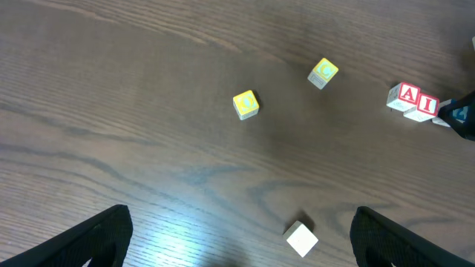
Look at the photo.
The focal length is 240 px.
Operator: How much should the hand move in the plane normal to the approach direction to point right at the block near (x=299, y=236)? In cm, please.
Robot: Right by 7.8 centimetres and down by 18.6 centimetres.
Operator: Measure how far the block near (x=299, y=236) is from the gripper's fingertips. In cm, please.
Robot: 25.1 centimetres.
